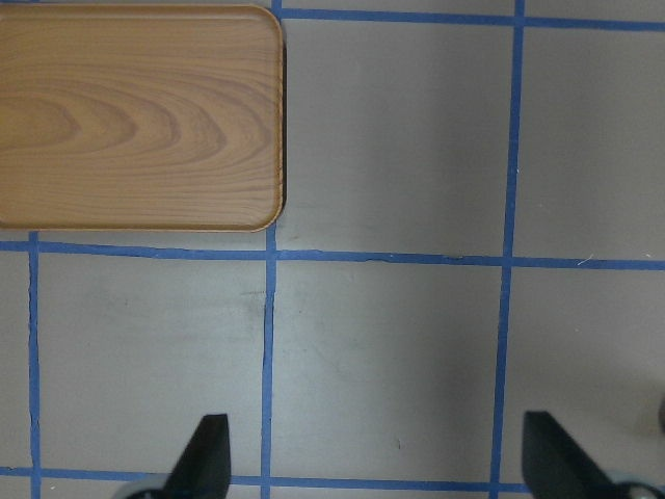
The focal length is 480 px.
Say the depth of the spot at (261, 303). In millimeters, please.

498 millimeters.

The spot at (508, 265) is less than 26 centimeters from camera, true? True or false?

False.

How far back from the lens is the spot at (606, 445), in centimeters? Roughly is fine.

51 centimeters.

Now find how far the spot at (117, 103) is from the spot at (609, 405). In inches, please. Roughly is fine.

23 inches.

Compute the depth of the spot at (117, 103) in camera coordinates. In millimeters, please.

484 millimeters.

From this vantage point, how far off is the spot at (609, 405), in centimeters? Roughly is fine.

51 centimeters.

